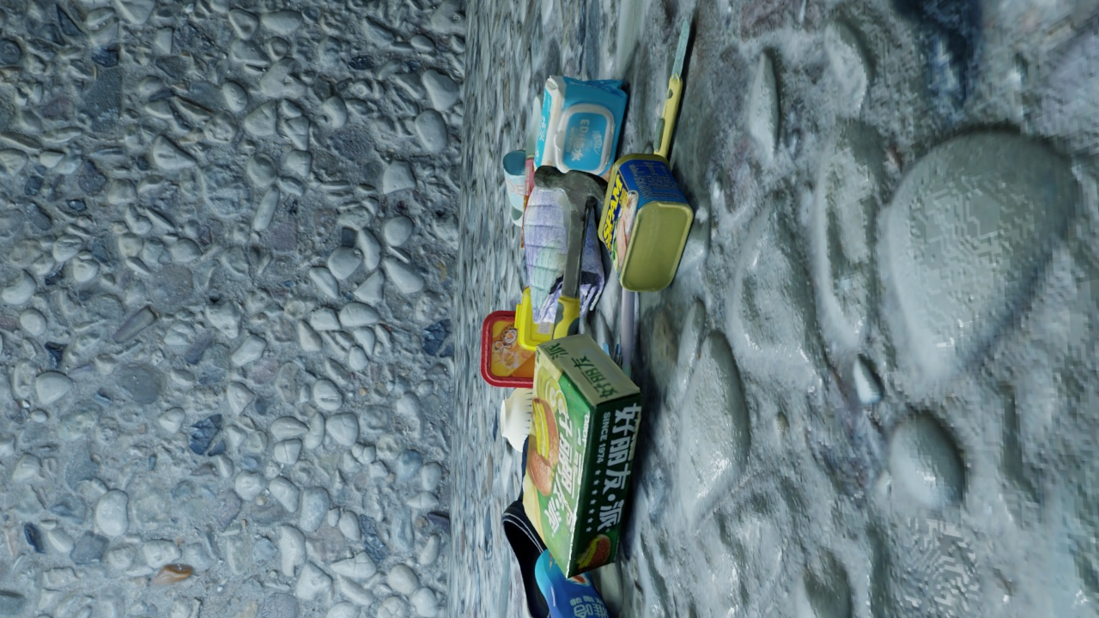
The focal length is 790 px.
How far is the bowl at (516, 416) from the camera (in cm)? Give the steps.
Edge pixels: (521, 388), (516, 452)
Physical span across the view: about 10.4 cm
Span in the image = sqrt((521 - 516)^2 + (452 - 388)^2) = 64 px
Depth = focal length * physical span / span in the image = 790 * 10.4 / 64 = 128.4 cm
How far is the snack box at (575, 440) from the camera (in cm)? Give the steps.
Edge pixels: (590, 337), (567, 576)
Physical span across the view: about 25.1 cm
Span in the image = sqrt((590 - 567)^2 + (576 - 337)^2) = 240 px
Depth = focal length * physical span / span in the image = 790 * 25.1 / 240 = 82.6 cm
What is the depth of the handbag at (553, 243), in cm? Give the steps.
Edge pixels: (534, 187), (554, 322)
Physical span across the view: about 17.5 cm
Span in the image = sqrt((554 - 534)^2 + (322 - 187)^2) = 136 px
Depth = focal length * physical span / span in the image = 790 * 17.5 / 136 = 101.7 cm
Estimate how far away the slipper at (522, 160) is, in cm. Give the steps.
Edge pixels: (538, 95), (521, 226)
Physical span across the view: about 22.2 cm
Span in the image = sqrt((538 - 521)^2 + (226 - 95)^2) = 132 px
Depth = focal length * physical span / span in the image = 790 * 22.2 / 132 = 132.9 cm
